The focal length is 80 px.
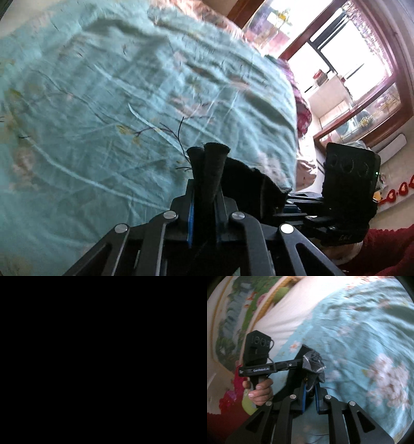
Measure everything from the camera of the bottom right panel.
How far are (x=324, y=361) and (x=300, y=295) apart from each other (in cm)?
61.3

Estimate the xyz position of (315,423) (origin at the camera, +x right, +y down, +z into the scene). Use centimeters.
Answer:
(1.2, 11.9, 11.6)

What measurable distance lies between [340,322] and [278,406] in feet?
0.911

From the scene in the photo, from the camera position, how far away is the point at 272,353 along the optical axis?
27.98 inches

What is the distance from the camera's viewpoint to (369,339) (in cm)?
10.9

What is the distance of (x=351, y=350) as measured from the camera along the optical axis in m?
0.139

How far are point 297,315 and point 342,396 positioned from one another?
2.061ft

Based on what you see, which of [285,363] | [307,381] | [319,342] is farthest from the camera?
[319,342]

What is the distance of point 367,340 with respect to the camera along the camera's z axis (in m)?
0.114

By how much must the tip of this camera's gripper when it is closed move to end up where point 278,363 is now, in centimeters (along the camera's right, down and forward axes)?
(-5.9, -3.2, 1.2)

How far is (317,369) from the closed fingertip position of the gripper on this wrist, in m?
0.040

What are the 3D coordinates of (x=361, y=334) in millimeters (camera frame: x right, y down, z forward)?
(107, -55, 130)

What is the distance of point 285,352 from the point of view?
59.2 cm

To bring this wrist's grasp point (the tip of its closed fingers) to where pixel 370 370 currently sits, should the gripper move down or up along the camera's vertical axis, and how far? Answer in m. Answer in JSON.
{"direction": "up", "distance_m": 0.023}

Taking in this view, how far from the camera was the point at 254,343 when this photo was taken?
0.151 m

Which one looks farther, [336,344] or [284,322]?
[284,322]

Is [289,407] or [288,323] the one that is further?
[288,323]

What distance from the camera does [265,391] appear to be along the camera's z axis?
162 millimetres

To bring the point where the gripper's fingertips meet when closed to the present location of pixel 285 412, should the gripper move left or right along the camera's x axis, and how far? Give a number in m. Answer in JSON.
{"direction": "left", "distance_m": 0.022}

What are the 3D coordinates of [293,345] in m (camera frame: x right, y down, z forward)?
(-0.111, -0.114, 0.542)

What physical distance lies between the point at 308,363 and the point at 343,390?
2.85 inches

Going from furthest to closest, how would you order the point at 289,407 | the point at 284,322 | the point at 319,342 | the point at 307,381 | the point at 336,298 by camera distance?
the point at 284,322 → the point at 336,298 → the point at 319,342 → the point at 307,381 → the point at 289,407

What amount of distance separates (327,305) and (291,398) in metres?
0.533

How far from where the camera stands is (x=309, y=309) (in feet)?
1.738

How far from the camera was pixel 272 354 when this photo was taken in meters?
0.716

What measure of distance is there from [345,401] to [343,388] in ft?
0.074
